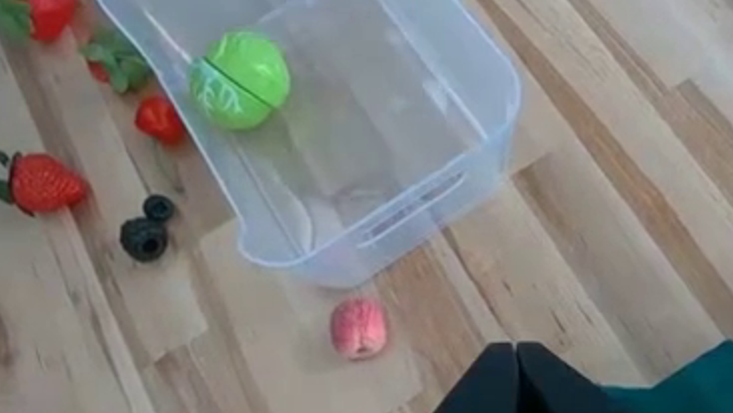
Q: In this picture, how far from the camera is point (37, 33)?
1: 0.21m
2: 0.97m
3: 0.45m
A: 3
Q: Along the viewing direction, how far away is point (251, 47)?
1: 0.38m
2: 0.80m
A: 1
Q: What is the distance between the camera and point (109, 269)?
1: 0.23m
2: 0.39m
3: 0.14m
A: 2
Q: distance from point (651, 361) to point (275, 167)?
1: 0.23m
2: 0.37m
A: 1
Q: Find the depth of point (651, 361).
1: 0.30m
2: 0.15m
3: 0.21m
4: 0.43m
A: 1
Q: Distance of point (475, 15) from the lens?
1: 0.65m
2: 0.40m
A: 2
